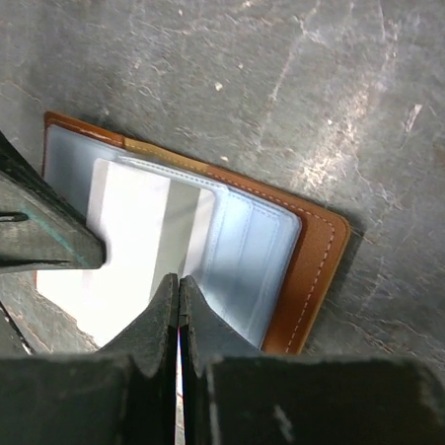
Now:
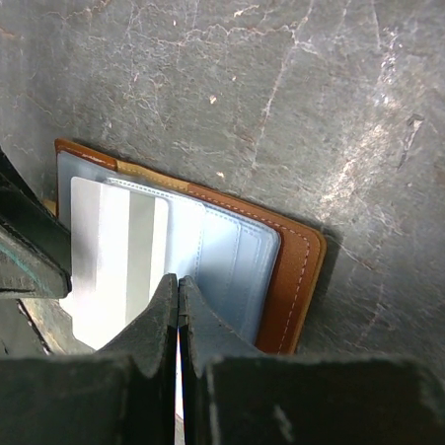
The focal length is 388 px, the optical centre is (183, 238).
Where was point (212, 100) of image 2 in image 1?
[218, 86]
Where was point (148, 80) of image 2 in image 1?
[150, 67]
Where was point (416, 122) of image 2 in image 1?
[417, 106]
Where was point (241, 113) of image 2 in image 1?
[247, 99]
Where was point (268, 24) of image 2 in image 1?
[277, 14]
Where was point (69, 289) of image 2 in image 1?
moved
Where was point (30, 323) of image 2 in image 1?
[7, 318]
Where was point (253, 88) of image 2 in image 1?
[260, 75]
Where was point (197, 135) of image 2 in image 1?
[201, 121]
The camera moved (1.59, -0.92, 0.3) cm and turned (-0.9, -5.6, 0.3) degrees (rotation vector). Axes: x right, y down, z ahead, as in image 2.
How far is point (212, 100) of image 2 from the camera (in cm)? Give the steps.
Match in image 1: (218, 86)
Lens distortion: small
Corrected for the turn = (218, 86) rotated by (0.9, 5.6, -0.3) degrees = (256, 76)
Disparity in x = 256 − 212 = 44 px
Pixels from centre = 256 − 183 = 73 px
Depth = (focal length × move right − pixels from centre × move ahead) / disparity = (388 × 1.59 − 73 × 0.3) / 44 = (616.92 − 21.9) / 44 = 595.02 / 44 = 13.5 cm
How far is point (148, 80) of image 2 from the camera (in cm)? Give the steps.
Match in image 1: (150, 67)
Lens distortion: small
Corrected for the turn = (150, 67) rotated by (0.9, 5.6, -0.3) degrees = (187, 60)
Disparity in x = 187 − 148 = 39 px
Pixels from centre = 187 − 183 = 4 px
Depth = (focal length × move right − pixels from centre × move ahead) / disparity = (388 × 1.59 − 4 × 0.3) / 39 = (616.92 − 1.2) / 39 = 615.72 / 39 = 15.8 cm
